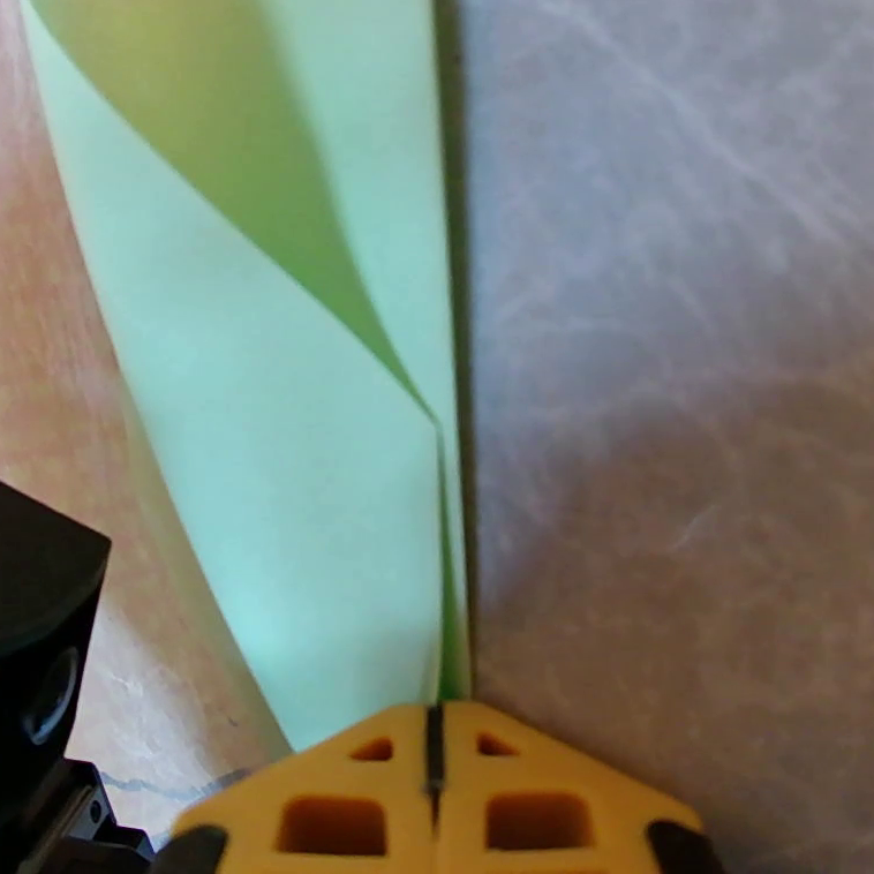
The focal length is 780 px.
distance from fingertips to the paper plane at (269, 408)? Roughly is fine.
about 5 cm
